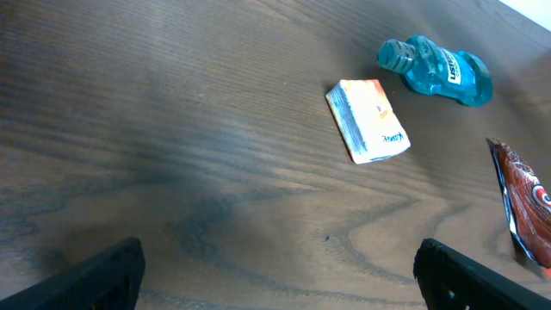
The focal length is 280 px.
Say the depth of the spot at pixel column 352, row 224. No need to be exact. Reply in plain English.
The camera is 22 cm from the spot at pixel column 352, row 224.

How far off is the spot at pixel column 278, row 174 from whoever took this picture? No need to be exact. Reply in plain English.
I'd estimate 21 cm.

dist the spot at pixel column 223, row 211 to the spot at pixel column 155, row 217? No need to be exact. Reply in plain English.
I'd say 4 cm.

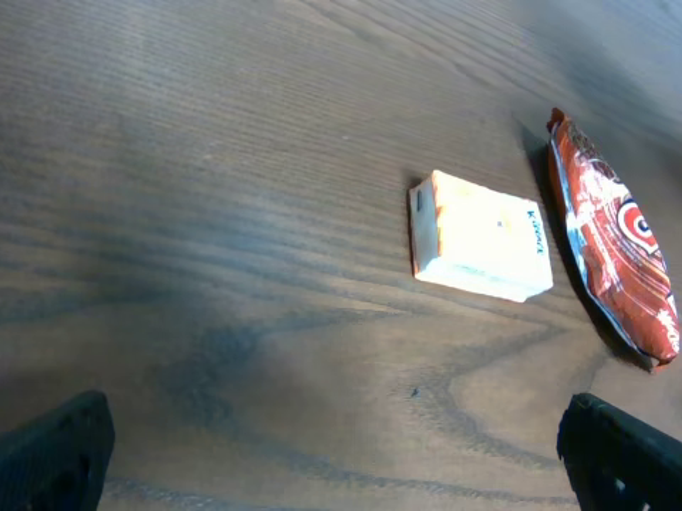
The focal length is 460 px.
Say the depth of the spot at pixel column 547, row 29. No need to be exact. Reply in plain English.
The camera is 42 cm from the spot at pixel column 547, row 29.

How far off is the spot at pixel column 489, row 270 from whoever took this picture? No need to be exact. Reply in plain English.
I'd estimate 22 cm.

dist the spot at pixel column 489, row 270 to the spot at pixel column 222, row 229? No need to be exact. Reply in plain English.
I'd say 13 cm.

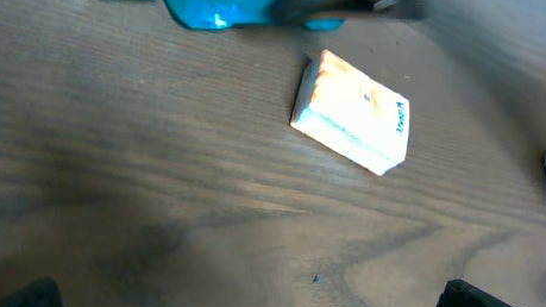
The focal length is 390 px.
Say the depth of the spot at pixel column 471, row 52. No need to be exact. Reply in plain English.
The camera is 40 cm from the spot at pixel column 471, row 52.

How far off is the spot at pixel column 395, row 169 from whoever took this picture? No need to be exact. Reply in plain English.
I'd estimate 27 cm.

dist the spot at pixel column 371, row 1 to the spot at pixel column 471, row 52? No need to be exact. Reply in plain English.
I'd say 25 cm.

